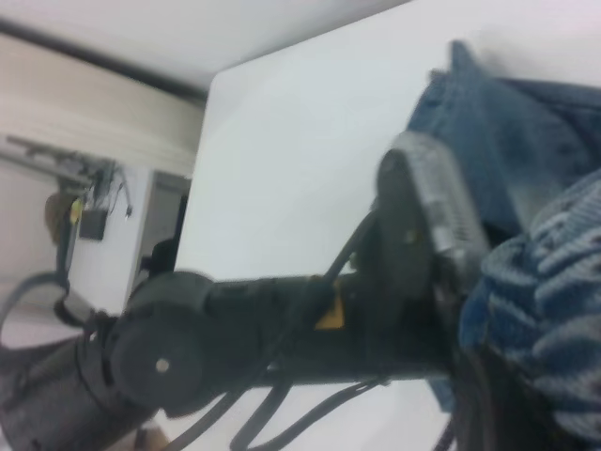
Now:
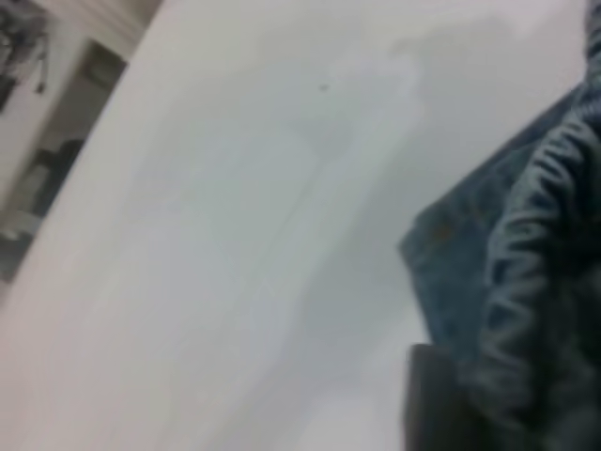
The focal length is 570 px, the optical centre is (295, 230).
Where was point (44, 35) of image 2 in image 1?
[118, 169]
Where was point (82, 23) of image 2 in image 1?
[155, 165]
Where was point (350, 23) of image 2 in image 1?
[310, 130]
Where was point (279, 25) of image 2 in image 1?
[275, 139]
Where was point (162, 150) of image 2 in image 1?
[231, 232]
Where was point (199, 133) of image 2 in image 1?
[249, 216]
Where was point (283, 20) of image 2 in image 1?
[276, 135]
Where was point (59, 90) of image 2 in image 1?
[143, 208]
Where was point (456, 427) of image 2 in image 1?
on the gripper
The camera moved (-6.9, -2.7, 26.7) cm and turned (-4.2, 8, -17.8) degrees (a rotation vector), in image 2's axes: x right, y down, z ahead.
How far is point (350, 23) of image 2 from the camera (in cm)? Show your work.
In image 1: (310, 130)
Lens distortion: small
Without the rotation = (310, 130) rotated by (4.2, -8, 17.8) degrees = (268, 84)
Parallax in x = 268 − 350 = -82 px
Pixels from centre = 268 − 295 = -27 px
Depth = (focal length × move right − pixels from centre × move ahead) / parallax = (570 × (-6.9) − (-27) × 26.7) / (-82) = (-3933 − (-720.9)) / (-82) = -3212.1 / (-82) = 39.2 cm
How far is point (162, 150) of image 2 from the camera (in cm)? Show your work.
In image 1: (231, 232)
Lens distortion: small
Without the rotation = (231, 232) rotated by (4.2, -8, 17.8) degrees = (159, 157)
Parallax in y = 157 − 150 = 7 px, too small to triangulate
Estimated depth ≈ 52.6 cm
